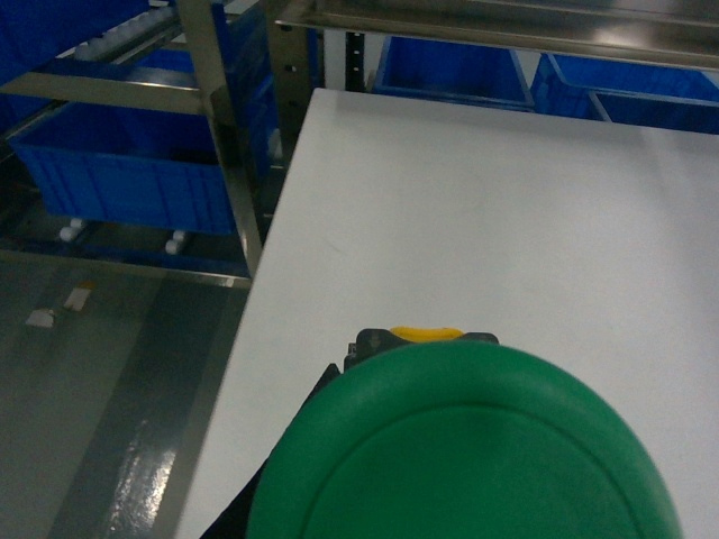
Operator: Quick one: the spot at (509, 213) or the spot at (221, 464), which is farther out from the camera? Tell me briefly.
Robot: The spot at (509, 213) is the farther one.
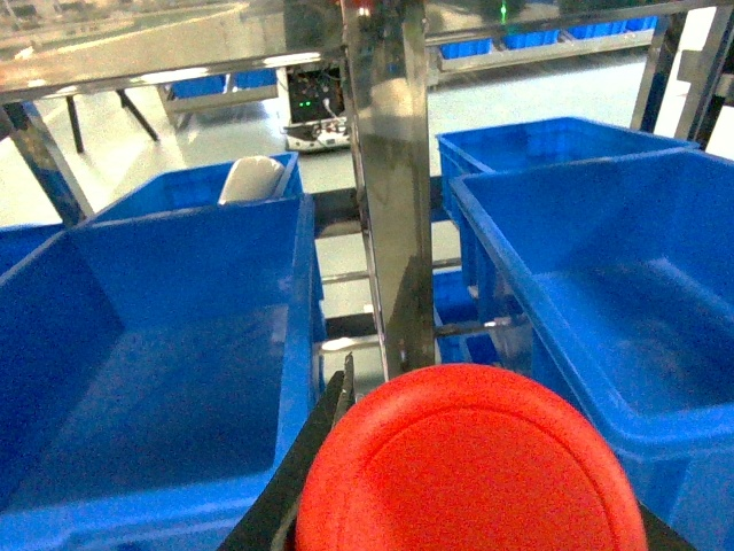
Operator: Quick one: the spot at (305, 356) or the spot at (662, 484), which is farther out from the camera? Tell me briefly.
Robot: The spot at (305, 356) is the farther one.
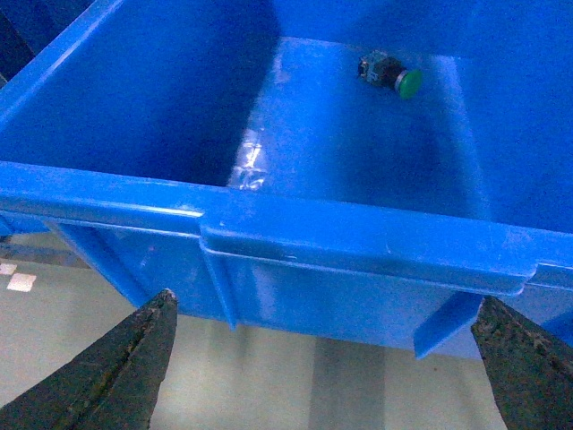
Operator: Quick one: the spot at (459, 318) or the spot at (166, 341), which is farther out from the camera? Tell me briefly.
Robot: The spot at (459, 318) is the farther one.
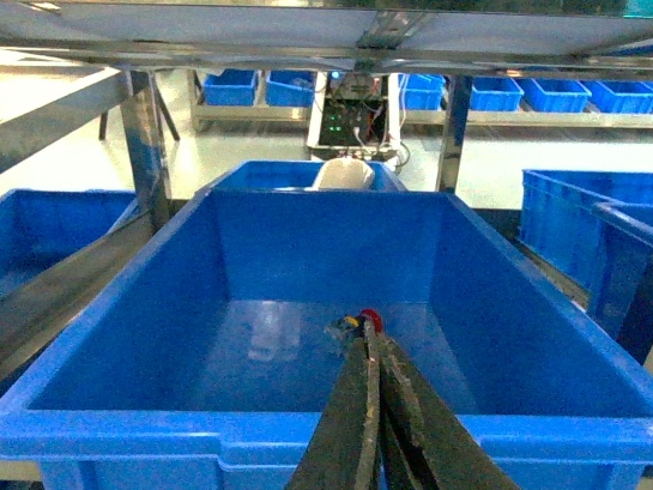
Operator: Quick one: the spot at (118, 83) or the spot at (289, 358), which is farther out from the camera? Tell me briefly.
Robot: The spot at (118, 83) is the farther one.
